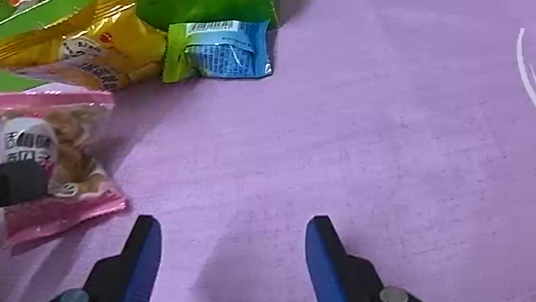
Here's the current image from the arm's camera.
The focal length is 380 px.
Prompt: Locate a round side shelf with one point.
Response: Not in view.

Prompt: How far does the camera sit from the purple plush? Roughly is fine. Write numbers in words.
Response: Can't see any purple plush.

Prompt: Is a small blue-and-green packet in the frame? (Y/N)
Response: Y.

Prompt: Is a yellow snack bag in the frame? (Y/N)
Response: Y.

